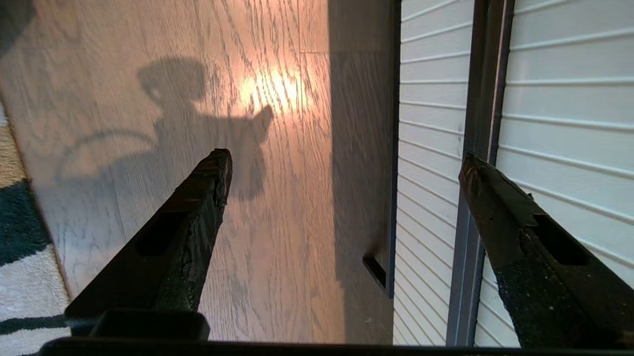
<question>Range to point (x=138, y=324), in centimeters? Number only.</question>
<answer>5.6</answer>
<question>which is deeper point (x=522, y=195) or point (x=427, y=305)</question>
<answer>point (x=427, y=305)</answer>
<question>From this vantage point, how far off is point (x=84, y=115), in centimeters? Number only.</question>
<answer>39.2</answer>
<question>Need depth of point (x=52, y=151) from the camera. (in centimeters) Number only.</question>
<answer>39.2</answer>
